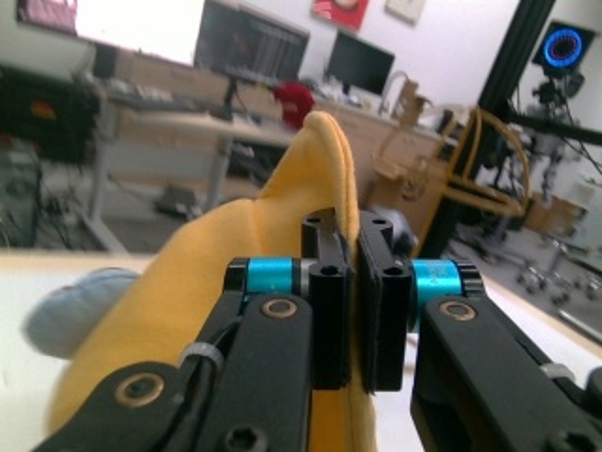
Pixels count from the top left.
(1) Answer this for the image: the spot at pixel <373, 183> closer to the camera than the spot at pixel <239, 289>? Write 1 for yes and 0 for no.
Solution: 0
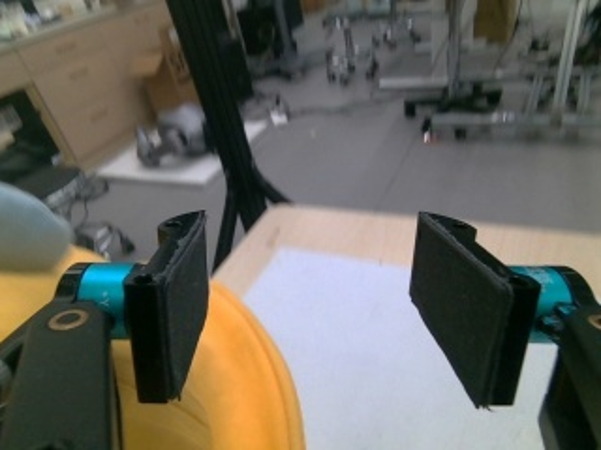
(2) Answer this for the image: the spot at pixel <66, 188> closer to the camera than the spot at pixel <292, 152>? Write 1 for yes and 0 for no.
Solution: 1
